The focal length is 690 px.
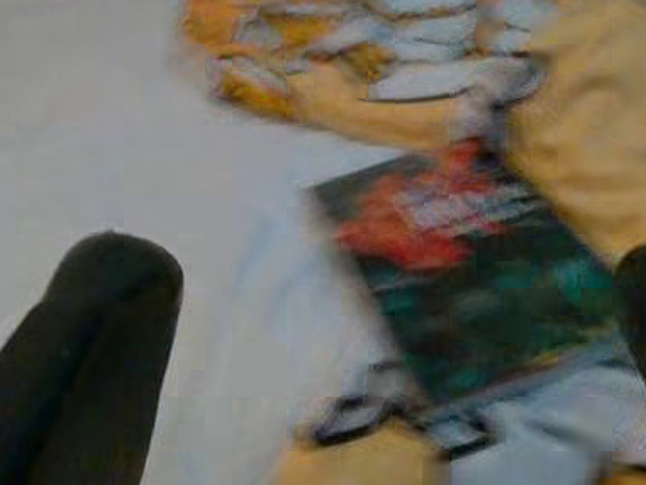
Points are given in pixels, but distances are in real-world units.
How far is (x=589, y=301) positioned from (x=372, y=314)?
0.371 ft

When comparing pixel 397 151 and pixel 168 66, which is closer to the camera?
pixel 397 151

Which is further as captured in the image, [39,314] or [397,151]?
[397,151]

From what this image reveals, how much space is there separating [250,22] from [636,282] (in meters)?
0.699

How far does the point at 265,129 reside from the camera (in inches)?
22.93

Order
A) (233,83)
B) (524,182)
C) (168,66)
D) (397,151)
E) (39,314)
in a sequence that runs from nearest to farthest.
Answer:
(39,314), (524,182), (397,151), (233,83), (168,66)

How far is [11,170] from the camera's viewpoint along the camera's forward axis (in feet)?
1.851

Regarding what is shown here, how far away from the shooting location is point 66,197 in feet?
1.714

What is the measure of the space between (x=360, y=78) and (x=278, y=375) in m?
0.297

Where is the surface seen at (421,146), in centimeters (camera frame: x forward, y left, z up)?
(51.2, -7.3, 7.1)

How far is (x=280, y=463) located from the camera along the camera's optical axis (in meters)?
0.330

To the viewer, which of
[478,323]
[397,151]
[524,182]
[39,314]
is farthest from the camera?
[397,151]

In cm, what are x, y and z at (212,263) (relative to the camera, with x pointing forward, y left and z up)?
(44.0, 6.9, -1.3)

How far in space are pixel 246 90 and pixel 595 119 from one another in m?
0.301

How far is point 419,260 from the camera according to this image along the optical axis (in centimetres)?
39.8

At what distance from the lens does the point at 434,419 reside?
32.8 centimetres

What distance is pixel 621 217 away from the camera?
397mm

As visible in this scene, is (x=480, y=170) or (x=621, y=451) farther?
(x=480, y=170)

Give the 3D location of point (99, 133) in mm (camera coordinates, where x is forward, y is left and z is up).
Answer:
(606, 195, 95)

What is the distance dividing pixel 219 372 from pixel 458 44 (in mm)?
440

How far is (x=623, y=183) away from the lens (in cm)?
40.8

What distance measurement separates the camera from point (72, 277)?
0.283 feet

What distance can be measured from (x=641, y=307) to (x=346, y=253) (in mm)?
317
